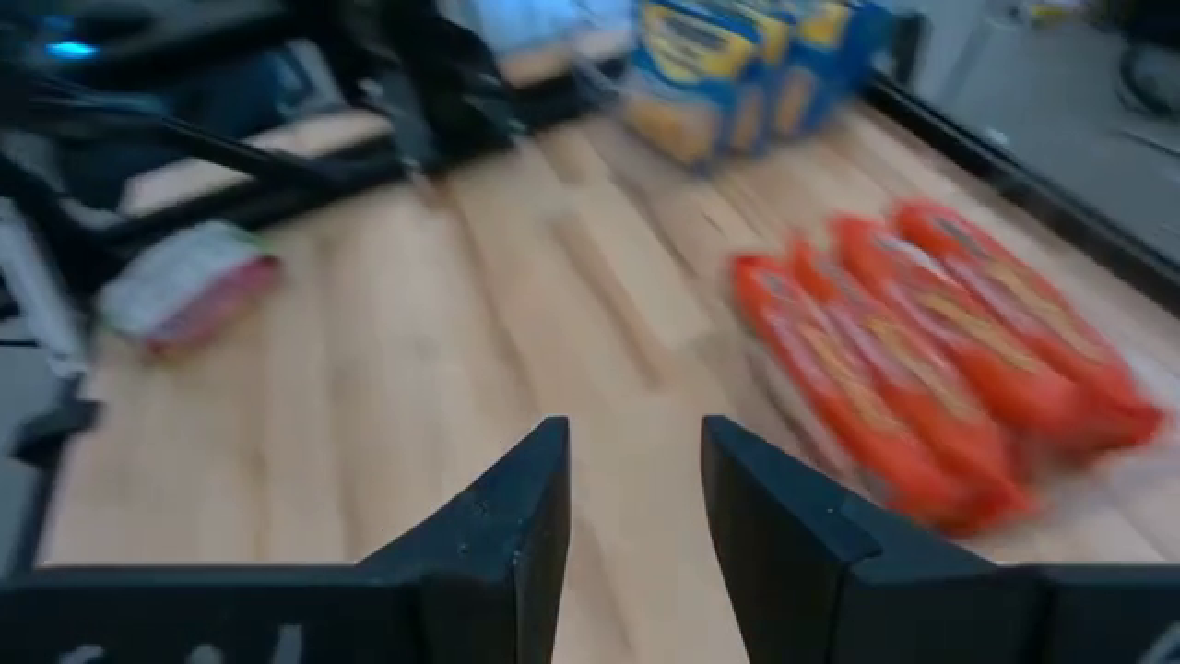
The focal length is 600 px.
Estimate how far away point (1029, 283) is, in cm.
26.9
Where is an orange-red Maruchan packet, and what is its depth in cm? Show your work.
Location: (1009, 286)
Edges: (940, 205), (1130, 446)
Size in the image = √((1130 − 940)² + (446 − 205)²) = 307 px
True size ≈ 13.3 cm
Depth = focal length × true size / size in the image = 600 × 13.3 / 307 = 26.0 cm
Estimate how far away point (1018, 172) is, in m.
0.451
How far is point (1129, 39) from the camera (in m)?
1.828
